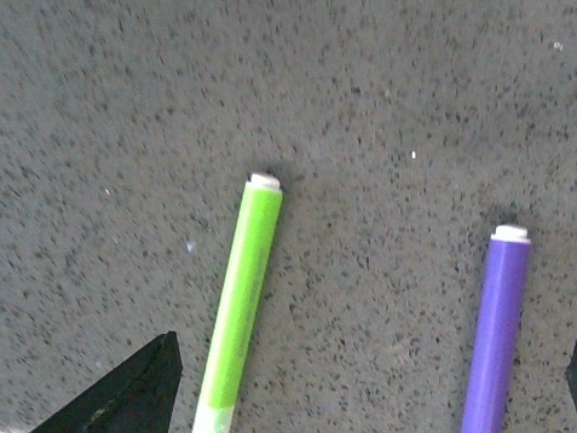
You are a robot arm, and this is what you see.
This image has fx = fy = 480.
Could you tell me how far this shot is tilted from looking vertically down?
11 degrees
